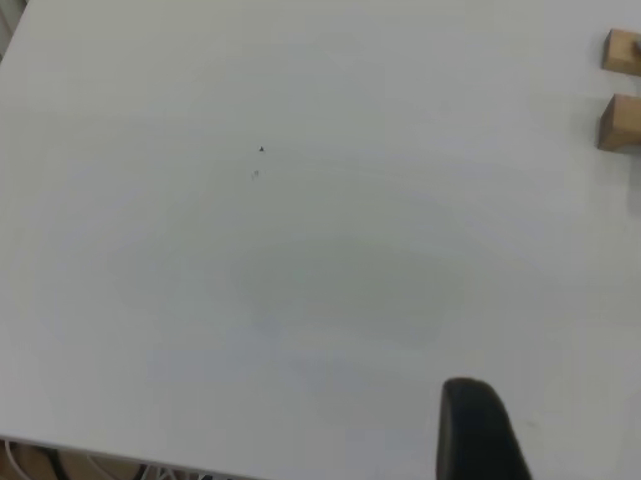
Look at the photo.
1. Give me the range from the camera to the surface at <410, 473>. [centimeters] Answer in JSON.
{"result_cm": 46.0}
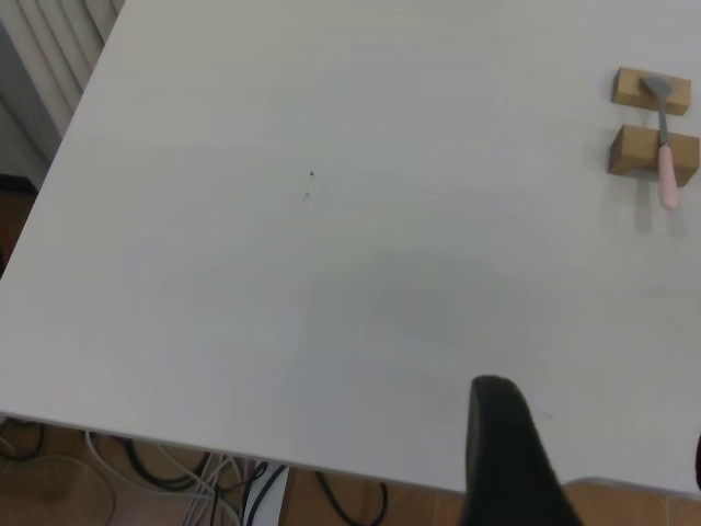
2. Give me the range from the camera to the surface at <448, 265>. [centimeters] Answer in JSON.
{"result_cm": 53.3}
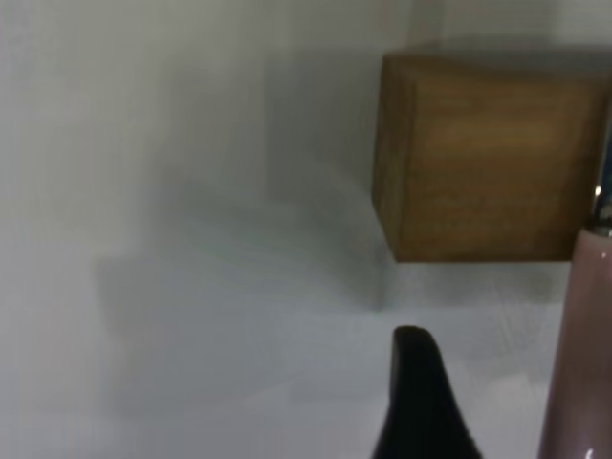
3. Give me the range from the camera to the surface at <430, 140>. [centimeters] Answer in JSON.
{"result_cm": 10.9}
